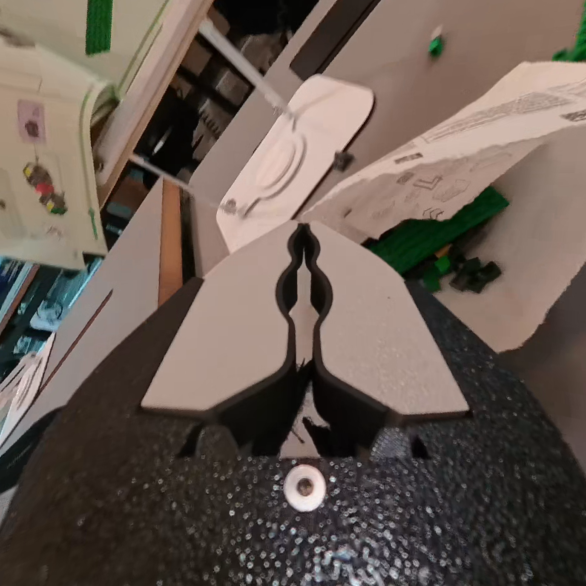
In the actual world, the spot at x=208, y=296 is how far from the spot at x=320, y=386?
Answer:
37 mm
In the actual world, the spot at x=262, y=498 is how far from the spot at x=69, y=124?
Answer:
252 mm
In the actual world, the spot at x=235, y=17 is how far from the spot at x=231, y=32?
Answer:
1698 mm
Which is the closer of the two, the spot at x=208, y=296 or the spot at x=235, y=17?
Answer:
the spot at x=208, y=296
